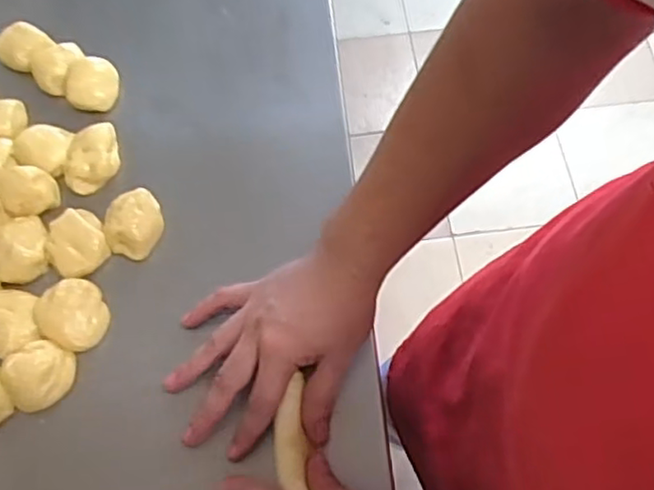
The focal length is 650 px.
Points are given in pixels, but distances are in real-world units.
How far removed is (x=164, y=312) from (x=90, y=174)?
143 millimetres

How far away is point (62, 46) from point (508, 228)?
511 mm

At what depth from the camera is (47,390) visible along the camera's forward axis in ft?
1.593

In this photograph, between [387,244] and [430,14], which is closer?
[387,244]

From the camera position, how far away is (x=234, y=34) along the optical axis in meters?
0.658

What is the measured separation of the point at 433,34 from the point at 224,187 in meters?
1.417

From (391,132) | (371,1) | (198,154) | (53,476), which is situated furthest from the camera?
(371,1)

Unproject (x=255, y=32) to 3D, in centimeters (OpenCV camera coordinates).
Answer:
(-7.3, -21.6, 65.6)

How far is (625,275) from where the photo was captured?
0.293 metres

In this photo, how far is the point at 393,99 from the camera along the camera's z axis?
175.3 centimetres

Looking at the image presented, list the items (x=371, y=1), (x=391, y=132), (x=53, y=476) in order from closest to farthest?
(x=391, y=132)
(x=53, y=476)
(x=371, y=1)

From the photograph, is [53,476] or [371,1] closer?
[53,476]

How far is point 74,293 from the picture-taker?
0.511m

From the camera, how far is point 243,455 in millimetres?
469

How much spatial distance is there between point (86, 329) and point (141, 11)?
0.350 m

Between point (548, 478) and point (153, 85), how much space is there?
492 mm

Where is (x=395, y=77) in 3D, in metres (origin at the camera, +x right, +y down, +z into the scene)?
(0.184, -0.452, 1.745)

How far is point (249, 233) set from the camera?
54.9cm

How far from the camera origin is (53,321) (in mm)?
500

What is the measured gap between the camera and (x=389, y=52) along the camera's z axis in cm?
174.6

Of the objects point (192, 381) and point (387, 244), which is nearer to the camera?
point (387, 244)

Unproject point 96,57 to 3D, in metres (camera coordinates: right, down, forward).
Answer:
(-0.221, -0.180, 0.619)

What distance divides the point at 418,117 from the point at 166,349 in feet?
0.892
